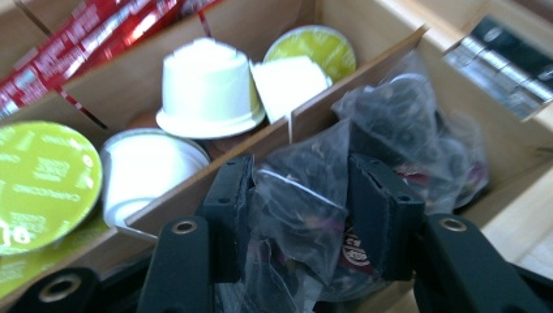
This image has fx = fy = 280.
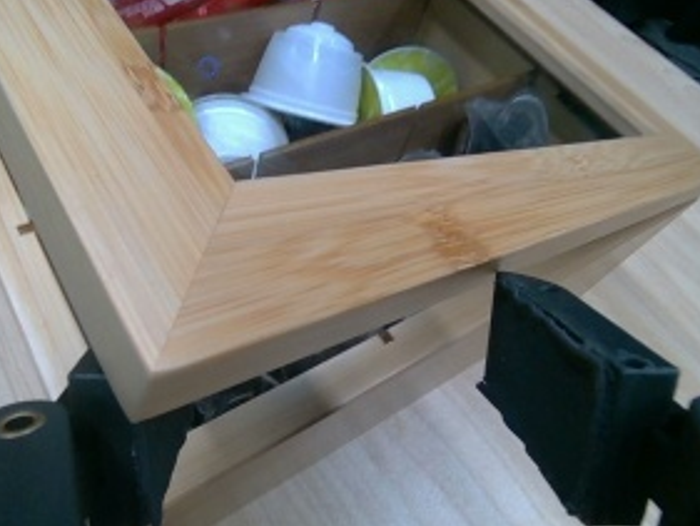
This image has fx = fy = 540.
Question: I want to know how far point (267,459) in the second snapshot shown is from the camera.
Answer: 12.9 cm

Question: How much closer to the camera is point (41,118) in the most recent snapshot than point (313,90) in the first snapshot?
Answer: 4.7 cm

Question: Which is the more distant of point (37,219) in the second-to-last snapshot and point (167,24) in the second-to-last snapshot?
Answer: Point (167,24) in the second-to-last snapshot

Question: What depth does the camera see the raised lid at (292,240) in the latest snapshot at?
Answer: 8.2 cm

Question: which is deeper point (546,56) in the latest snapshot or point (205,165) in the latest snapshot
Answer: Point (546,56) in the latest snapshot

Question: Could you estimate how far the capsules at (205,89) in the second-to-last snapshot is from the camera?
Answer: 11.7 cm

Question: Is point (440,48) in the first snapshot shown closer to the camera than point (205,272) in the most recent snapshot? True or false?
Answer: False

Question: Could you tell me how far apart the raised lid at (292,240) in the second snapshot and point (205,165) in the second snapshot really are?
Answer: 1.9 cm

